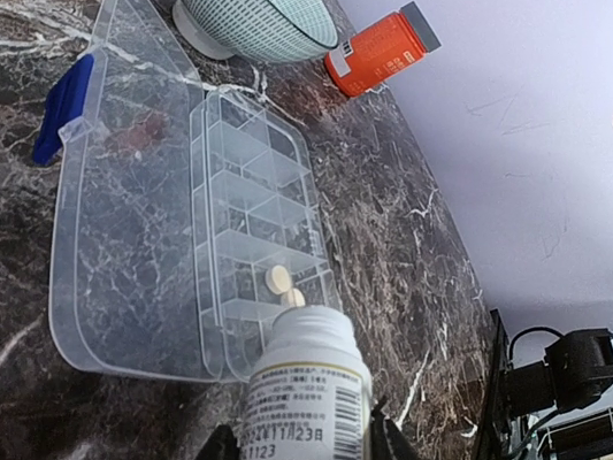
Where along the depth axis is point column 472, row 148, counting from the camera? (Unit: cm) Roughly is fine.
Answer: about 61 cm
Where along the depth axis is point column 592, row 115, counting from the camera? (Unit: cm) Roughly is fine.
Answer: about 50 cm
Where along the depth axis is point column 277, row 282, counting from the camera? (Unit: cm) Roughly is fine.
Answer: about 16 cm
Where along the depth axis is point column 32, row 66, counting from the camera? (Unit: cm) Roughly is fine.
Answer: about 11 cm
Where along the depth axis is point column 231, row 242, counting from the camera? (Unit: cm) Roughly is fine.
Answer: about 14 cm
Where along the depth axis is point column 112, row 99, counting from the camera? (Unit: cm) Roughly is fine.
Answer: about 14 cm
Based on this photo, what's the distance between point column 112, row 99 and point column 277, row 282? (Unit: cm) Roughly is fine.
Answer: about 10 cm
